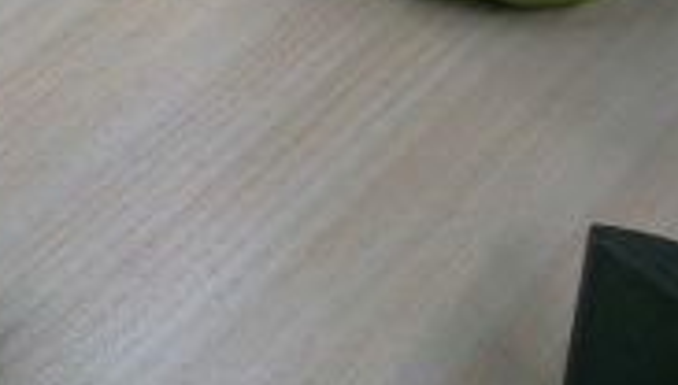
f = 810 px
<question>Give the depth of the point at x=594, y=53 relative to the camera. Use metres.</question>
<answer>0.142</answer>
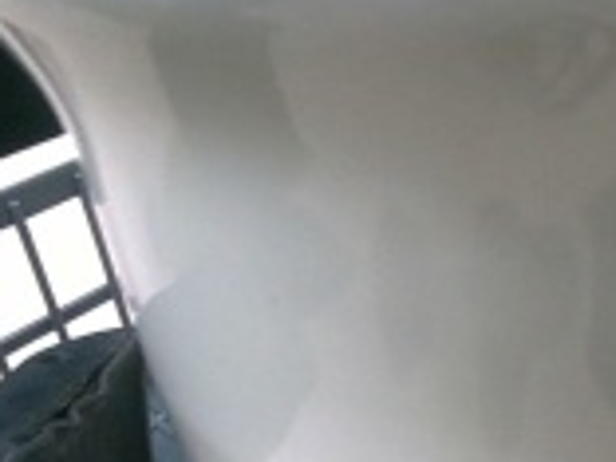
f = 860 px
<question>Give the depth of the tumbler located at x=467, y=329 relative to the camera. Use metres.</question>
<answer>0.051</answer>
